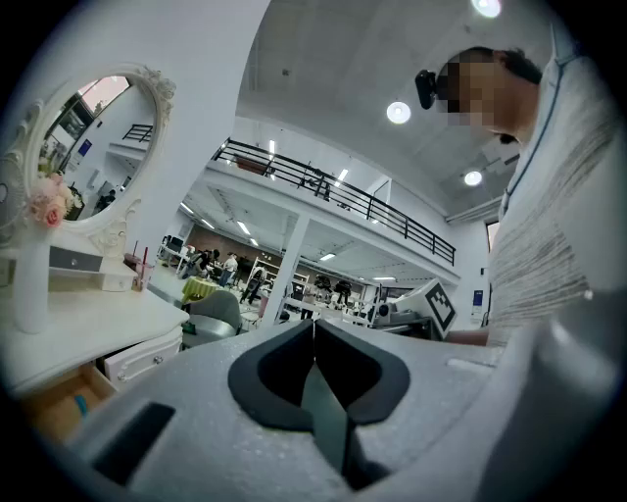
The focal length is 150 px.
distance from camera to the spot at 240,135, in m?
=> 3.76 meters
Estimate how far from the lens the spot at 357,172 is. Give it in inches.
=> 172 inches
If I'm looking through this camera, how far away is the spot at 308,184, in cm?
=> 335 centimeters
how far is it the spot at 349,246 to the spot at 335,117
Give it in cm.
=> 353 centimeters
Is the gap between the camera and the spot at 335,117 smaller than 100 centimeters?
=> no
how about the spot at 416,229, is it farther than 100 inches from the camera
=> yes
